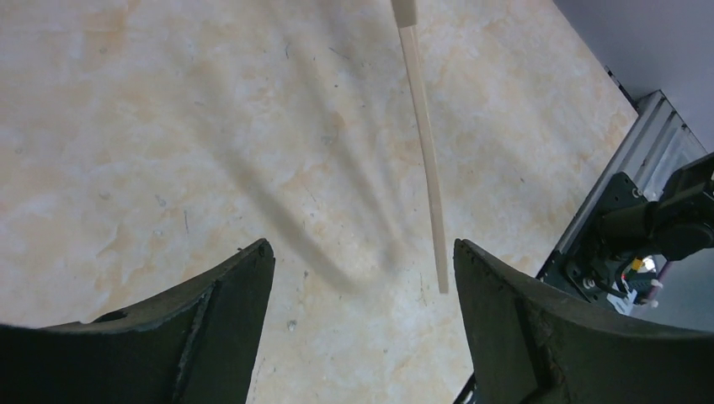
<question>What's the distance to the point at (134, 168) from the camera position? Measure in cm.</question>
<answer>28.5 cm.</answer>
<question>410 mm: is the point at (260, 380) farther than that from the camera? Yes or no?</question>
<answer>no</answer>
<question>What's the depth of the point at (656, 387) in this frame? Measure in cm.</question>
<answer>The depth is 5.1 cm.</answer>
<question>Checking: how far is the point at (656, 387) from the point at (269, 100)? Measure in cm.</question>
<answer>That's roughly 34.0 cm.</answer>
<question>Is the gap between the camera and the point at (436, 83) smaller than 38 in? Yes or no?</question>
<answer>yes</answer>
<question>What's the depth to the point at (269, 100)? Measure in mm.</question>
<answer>341 mm, roughly.</answer>
